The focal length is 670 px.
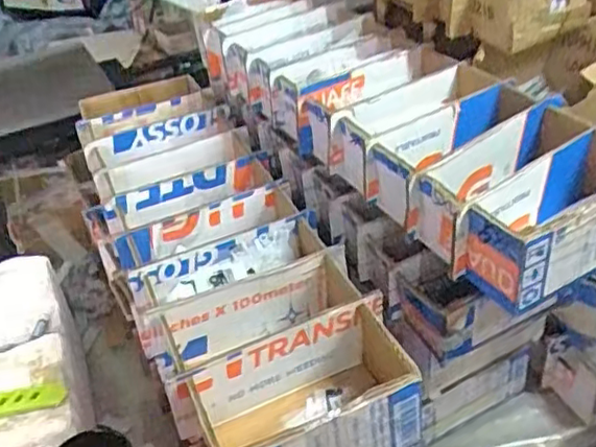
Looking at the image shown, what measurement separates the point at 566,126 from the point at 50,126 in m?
0.928

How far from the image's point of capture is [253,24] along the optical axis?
0.871m

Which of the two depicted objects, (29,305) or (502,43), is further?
(29,305)

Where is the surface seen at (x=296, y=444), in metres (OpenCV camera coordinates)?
(-0.001, 0.149, 0.449)

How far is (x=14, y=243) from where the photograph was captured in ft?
2.644

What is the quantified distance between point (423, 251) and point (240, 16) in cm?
47.7

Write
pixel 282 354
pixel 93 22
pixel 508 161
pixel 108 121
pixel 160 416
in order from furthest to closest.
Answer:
pixel 93 22, pixel 108 121, pixel 160 416, pixel 508 161, pixel 282 354

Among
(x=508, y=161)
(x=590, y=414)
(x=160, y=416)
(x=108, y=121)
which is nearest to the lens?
(x=508, y=161)

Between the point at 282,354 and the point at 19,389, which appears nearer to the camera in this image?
the point at 282,354

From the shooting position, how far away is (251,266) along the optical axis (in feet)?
2.124

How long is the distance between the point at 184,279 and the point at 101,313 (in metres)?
0.352

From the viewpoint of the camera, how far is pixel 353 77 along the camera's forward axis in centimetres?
69.2

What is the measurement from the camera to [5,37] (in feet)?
7.459

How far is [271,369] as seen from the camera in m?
0.534

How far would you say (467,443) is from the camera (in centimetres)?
69.1

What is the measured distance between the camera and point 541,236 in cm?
45.6

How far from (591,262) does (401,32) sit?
39.0 cm

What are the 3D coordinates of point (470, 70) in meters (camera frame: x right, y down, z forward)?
(0.178, -0.158, 0.683)

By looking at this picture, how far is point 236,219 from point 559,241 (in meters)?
0.341

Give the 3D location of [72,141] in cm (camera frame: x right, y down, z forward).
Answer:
(-41.9, -15.3, 125.2)

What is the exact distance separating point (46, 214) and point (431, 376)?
33.47 inches

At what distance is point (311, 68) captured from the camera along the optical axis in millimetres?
730

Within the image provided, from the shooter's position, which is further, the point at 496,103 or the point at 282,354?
the point at 496,103
